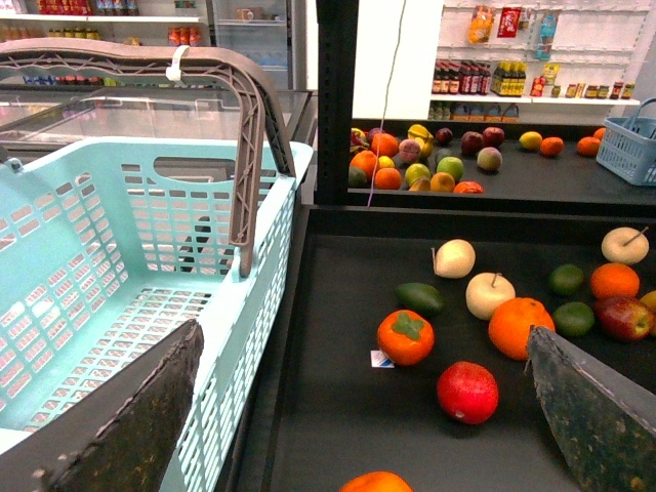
Prompt: Camera-to-spot at [619, 311] range? No need to be exact. Tell me briefly.
Response: About 69 cm from the camera.

Prompt: distance the spot at [54, 242] and the spot at [440, 188]
No need to be exact. Tell me briefly.
Response: It's about 95 cm.

Prompt: Can you estimate how far the spot at [148, 357] is from the spot at [65, 209]? No need to be exact. Tell me briefly.
Response: ~44 cm

Prompt: If I'm looking through this camera, how far away is the spot at [148, 357]? No need to be exact. Tell me briefly.
Response: Depth: 8 cm.

